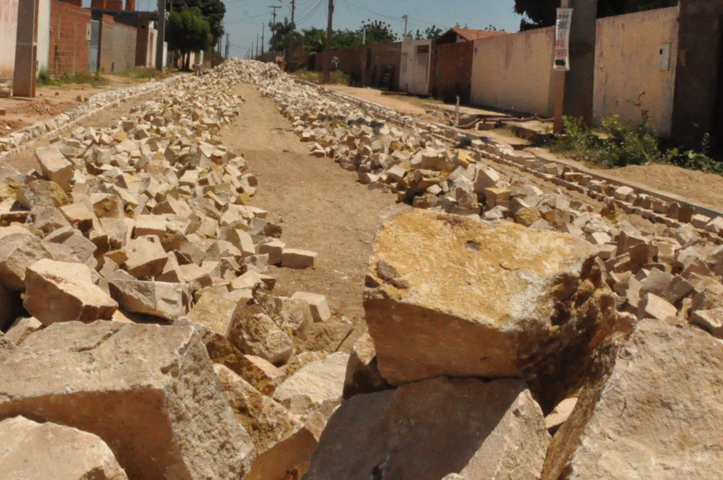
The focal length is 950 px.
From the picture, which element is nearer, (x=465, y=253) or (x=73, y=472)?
(x=73, y=472)

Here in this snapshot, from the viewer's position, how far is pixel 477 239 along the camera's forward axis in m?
3.00

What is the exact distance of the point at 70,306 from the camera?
4.14 metres

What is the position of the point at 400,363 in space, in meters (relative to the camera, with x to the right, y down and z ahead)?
(0.11, 0.37, 2.90)

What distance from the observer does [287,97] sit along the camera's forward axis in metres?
30.3

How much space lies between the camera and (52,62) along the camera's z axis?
2709cm

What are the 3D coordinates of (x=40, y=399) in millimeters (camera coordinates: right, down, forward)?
(-849, 424, 2487)

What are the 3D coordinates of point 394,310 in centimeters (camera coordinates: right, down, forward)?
(9, 20, 273)

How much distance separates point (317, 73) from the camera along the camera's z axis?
6164 cm

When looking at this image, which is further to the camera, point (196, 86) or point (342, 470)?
point (196, 86)

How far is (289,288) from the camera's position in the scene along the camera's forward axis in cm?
630

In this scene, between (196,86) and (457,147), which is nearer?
(457,147)

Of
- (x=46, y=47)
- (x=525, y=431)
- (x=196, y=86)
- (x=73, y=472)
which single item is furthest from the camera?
(x=196, y=86)

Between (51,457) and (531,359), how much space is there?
4.55 feet

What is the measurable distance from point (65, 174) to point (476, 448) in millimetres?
5878

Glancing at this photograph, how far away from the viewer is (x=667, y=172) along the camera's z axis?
1238 centimetres

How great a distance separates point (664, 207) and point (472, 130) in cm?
933

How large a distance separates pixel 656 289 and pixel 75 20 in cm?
2791

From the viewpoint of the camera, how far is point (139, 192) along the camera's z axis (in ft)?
25.4

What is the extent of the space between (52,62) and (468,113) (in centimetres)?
1225

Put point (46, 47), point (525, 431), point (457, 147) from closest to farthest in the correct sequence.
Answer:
point (525, 431), point (457, 147), point (46, 47)

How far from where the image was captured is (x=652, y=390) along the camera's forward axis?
263 centimetres

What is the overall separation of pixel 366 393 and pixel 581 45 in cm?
1374
